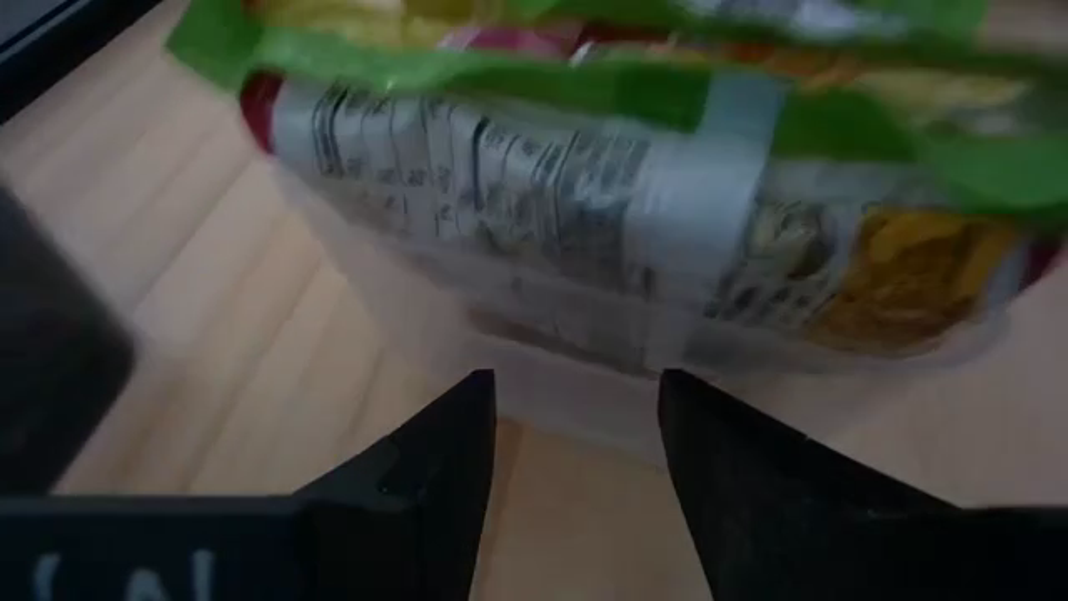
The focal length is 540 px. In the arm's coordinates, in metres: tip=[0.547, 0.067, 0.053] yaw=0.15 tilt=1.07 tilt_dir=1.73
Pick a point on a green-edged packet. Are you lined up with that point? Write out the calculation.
Green-edged packet: pixel (551, 184)
Spot straight below the gripper: (587, 400)
Gap right in the image ≈ -0.007 m
Gap up in the image ≈ 0.003 m
Image right, in the arm's axes = (cos(yaw), sin(yaw)) = (cos(0.15), sin(0.15)) = (0.989, 0.149)
Image up, in the arm's axes = (-sin(yaw), cos(yaw)) = (-0.149, 0.989)
Move = gap right * image right + gap up * image up = -0.007 * (0.989, 0.149) + 0.003 * (-0.149, 0.989) = (-0.007, 0.002) m
Target = tip + move = (0.547, 0.067) + (-0.007, 0.002) = (0.540, 0.069) m
Length of the move = sqrt((-0.007)^2 + 0.002^2) = 0.007 m
Lined up (within 0.02 m)? 0.007 < 0.02, so yes
